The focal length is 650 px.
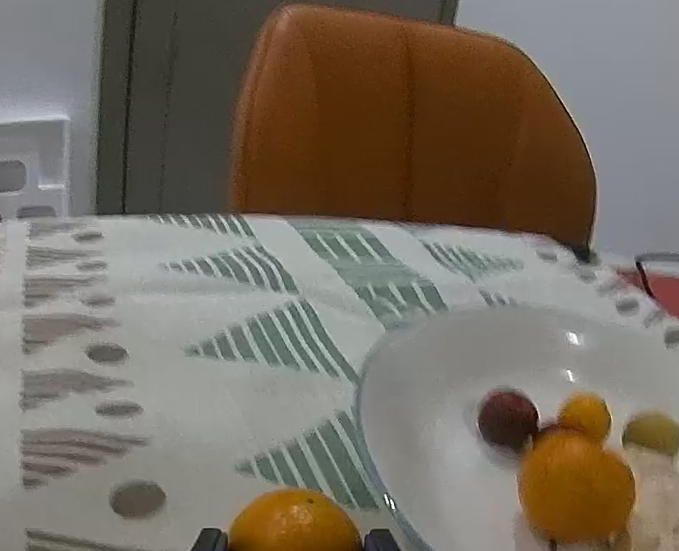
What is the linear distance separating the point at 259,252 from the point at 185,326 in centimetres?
10.6

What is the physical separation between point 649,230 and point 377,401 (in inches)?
40.65

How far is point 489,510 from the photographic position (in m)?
0.229

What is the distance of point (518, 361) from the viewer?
0.295 metres

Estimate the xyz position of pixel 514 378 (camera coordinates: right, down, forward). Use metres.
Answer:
(0.081, 0.046, 0.291)

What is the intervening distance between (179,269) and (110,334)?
0.078m

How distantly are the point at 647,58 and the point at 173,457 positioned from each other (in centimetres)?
116.2

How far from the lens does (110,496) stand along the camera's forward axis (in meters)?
0.203

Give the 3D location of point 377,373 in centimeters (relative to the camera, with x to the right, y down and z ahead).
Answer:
(1.4, 3.6, 24.1)

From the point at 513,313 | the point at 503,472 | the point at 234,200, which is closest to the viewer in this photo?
the point at 503,472

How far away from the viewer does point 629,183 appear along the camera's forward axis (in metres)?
1.139

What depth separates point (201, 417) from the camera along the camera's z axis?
0.822 ft

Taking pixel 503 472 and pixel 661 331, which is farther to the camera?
pixel 661 331

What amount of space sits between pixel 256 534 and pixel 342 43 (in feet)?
2.154

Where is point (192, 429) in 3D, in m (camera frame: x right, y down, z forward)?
(-0.057, 0.059, 0.241)

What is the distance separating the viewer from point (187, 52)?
1.518m

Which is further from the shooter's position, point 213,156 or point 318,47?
point 213,156

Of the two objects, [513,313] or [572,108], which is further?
[572,108]

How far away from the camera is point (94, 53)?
1.446 m

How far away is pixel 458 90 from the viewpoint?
2.559 ft

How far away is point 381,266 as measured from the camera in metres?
0.412

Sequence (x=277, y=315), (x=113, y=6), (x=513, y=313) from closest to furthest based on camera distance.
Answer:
(x=513, y=313) → (x=277, y=315) → (x=113, y=6)

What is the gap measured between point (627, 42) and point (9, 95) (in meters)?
1.374
